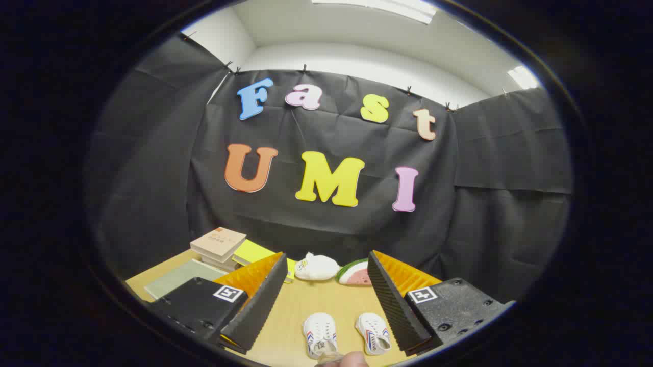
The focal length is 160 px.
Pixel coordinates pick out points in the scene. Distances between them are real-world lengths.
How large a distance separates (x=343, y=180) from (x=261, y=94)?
0.894 metres

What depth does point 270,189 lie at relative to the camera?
876 mm

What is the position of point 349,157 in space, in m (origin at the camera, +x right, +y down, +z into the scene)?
(0.105, -0.196, 0.919)

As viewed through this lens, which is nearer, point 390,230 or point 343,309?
point 343,309

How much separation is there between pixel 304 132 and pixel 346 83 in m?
0.553

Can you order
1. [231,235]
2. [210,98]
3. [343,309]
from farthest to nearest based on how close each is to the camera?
[210,98]
[231,235]
[343,309]

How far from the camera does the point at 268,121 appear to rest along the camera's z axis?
0.897 m

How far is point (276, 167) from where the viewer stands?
888mm

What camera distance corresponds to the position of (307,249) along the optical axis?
0.866 meters

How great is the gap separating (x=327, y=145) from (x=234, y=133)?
61.7 cm

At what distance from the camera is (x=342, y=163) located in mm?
915

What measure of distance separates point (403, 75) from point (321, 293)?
178.8cm

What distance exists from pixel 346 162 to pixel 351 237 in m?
0.488

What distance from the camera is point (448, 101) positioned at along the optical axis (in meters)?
1.019

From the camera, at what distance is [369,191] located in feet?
3.011

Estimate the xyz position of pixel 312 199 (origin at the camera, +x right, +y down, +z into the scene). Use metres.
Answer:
(-0.103, 0.077, 0.892)

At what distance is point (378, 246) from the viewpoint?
90.1 centimetres

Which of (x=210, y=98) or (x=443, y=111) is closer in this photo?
(x=210, y=98)

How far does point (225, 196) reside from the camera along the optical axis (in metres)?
0.844

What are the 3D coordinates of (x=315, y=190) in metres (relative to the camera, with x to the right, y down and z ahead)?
(-0.087, 0.023, 0.903)

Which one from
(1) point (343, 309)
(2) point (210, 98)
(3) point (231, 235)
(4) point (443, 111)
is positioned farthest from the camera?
(4) point (443, 111)

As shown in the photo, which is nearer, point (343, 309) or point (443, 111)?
point (343, 309)

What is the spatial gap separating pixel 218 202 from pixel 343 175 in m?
0.780
